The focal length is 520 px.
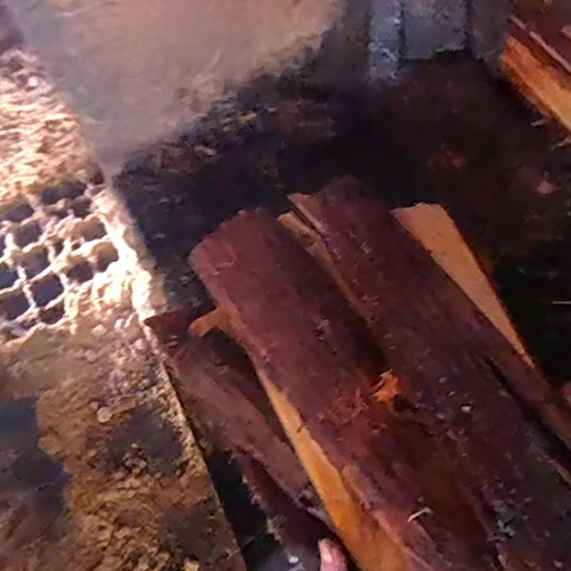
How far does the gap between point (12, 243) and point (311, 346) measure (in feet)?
5.09

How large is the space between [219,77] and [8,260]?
1.27 m

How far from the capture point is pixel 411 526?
366 mm

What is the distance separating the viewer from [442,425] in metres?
0.39

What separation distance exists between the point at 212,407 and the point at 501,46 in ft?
1.82

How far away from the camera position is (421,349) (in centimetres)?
41.9

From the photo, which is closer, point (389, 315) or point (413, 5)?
point (389, 315)

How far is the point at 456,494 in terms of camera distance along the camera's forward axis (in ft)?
1.20

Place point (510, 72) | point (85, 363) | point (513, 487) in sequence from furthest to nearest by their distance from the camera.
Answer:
1. point (85, 363)
2. point (510, 72)
3. point (513, 487)

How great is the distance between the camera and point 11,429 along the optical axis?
4.484 feet

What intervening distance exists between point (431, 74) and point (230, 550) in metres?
1.08

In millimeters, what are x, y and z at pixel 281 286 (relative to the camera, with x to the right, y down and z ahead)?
(-2, 2, 472)

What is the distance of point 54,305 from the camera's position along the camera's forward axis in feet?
5.11

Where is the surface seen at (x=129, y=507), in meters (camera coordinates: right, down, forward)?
(-0.374, 0.542, 1.259)

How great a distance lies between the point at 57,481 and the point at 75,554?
181 mm

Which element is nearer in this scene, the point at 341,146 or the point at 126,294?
the point at 341,146

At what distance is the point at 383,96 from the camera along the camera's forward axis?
74.5 cm

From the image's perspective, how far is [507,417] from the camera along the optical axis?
0.40 metres

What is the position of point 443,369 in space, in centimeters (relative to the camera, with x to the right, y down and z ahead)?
(12.9, 6.9, 40.9)

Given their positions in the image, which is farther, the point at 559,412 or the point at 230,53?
the point at 230,53

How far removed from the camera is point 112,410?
4.605 ft

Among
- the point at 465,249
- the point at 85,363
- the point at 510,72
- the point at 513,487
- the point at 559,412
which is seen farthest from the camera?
the point at 85,363

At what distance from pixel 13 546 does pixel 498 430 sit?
1248 mm
